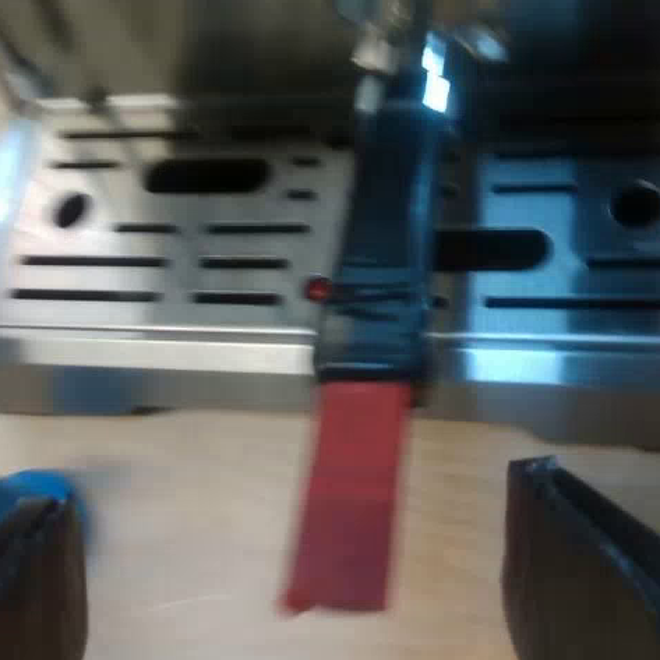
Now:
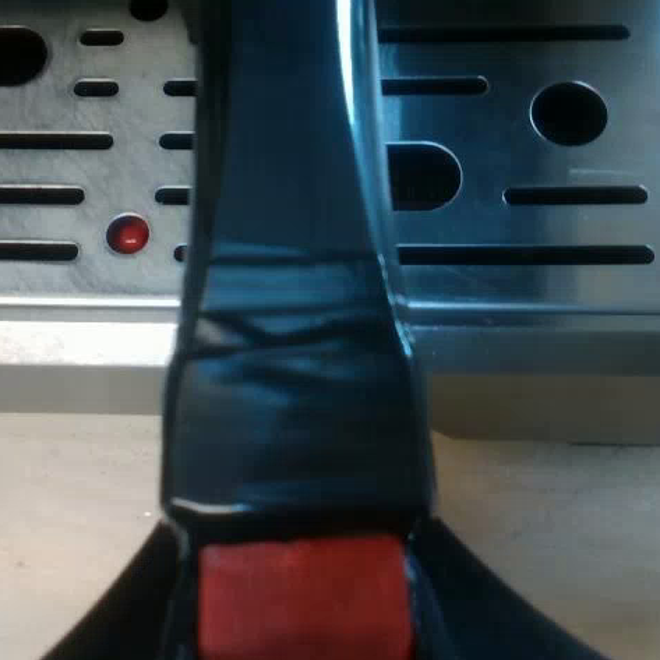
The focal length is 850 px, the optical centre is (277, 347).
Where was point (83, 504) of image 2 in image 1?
[273, 485]
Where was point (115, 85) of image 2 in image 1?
[313, 192]
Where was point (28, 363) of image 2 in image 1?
[244, 370]
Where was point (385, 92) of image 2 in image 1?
[500, 193]
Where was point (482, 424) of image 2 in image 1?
[572, 436]
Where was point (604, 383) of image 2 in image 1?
[658, 397]
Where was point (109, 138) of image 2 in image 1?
[307, 226]
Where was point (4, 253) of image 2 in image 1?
[234, 299]
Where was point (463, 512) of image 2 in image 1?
hidden
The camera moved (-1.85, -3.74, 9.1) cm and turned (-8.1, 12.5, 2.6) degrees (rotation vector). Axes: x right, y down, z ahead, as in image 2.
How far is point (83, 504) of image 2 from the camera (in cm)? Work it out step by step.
Same point in image 1: (273, 485)
Lens distortion: small
With the camera's turn undone = (273, 485) rotated by (8.1, -12.5, -2.6) degrees = (89, 369)
Disparity in y = 369 - 504 = -135 px
Pixels from centre = 369 - 347 = 22 px
Depth = (focal length · move down - pixels from centre · move ahead) / disparity = (850 · (-3.74) - 22 · 9.1) / (-135) = (-3179 - 200.2) / (-135) = -3379.2 / (-135) = 25.0 cm
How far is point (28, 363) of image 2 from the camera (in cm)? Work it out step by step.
Same point in image 1: (244, 370)
Lens distortion: small
With the camera's turn undone = (244, 370) rotated by (8.1, -12.5, -2.6) degrees = (51, 254)
Disparity in y = 254 - 363 = -109 px
Pixels from centre = 254 - 347 = -93 px
Depth = (focal length · move down - pixels from centre · move ahead) / disparity = (850 · (-3.74) - (-93) · 9.1) / (-109) = (-3179 - (-846.3)) / (-109) = -2332.7 / (-109) = 21.4 cm
